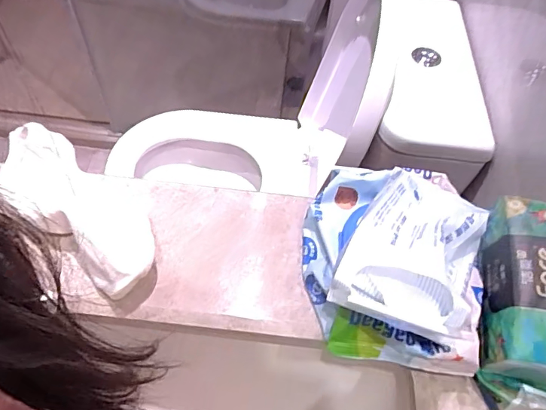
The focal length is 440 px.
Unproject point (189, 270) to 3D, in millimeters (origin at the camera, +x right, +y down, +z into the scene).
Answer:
(-73, 58, 386)

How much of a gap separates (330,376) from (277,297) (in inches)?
4.26

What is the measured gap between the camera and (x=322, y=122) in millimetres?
1145

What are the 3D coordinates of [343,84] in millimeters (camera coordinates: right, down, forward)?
(163, -280, 1029)

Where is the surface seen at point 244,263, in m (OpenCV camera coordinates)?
(-0.026, 0.052, 0.393)

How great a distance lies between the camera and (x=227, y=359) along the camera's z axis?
0.42m

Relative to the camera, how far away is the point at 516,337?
1.010 ft

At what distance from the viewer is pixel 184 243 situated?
400 mm

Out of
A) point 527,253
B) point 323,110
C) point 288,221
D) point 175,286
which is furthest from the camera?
point 323,110

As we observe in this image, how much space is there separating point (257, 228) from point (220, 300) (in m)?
0.08

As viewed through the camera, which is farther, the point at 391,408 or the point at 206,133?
the point at 206,133

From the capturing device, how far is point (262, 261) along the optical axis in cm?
39.8

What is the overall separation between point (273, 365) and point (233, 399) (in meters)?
0.06

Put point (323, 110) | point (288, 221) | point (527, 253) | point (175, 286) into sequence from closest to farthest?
1. point (527, 253)
2. point (175, 286)
3. point (288, 221)
4. point (323, 110)

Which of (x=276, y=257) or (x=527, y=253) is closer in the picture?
(x=527, y=253)

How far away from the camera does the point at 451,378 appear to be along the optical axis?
0.35m

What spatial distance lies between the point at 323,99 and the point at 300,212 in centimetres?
73.5

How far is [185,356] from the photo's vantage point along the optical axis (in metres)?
0.41

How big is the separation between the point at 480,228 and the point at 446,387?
0.13m

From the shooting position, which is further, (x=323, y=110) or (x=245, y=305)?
(x=323, y=110)

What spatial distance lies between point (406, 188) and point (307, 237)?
3.80 inches

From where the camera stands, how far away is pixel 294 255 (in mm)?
403

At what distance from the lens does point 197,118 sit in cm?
113.5
